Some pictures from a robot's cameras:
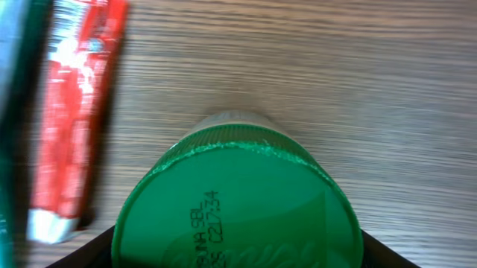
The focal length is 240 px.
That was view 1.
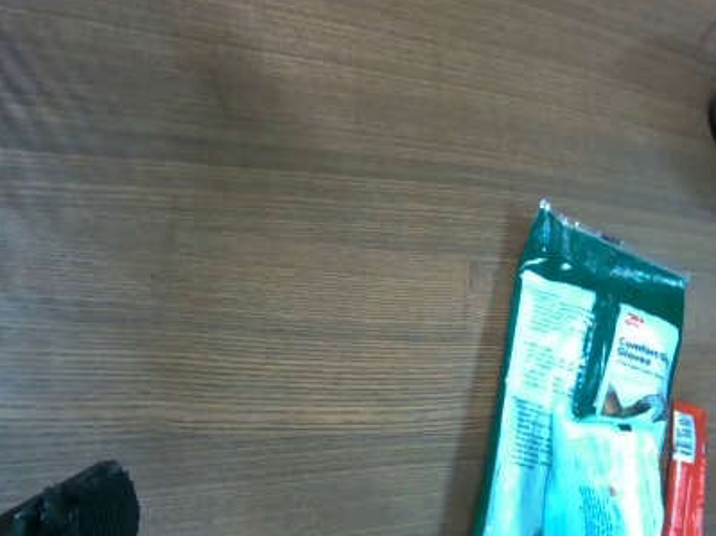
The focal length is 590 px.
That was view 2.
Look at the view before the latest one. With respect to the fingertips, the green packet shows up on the left side of the frame.
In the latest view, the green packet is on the right.
